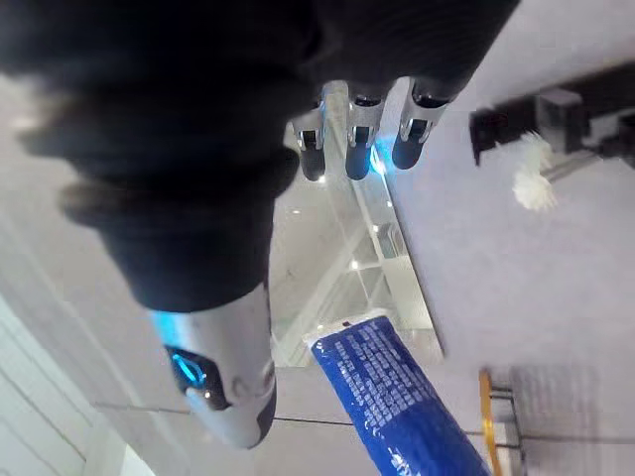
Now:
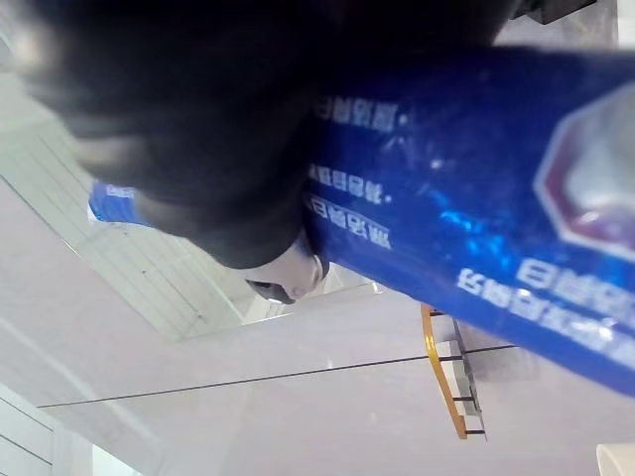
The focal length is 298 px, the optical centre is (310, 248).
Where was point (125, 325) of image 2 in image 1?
hidden
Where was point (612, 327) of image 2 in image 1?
out of view
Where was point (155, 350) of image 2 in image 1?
hidden
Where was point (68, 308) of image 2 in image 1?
[141, 325]
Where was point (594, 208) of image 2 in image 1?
out of view
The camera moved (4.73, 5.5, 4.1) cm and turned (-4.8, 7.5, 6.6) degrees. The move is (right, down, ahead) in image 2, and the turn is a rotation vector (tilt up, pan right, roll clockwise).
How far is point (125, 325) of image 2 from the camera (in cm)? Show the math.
Match in image 1: hidden, so can't triangulate
Estimated depth ≈ 69.7 cm
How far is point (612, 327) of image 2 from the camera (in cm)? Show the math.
Match in image 1: out of view, so can't triangulate
Estimated depth ≈ 4.9 cm
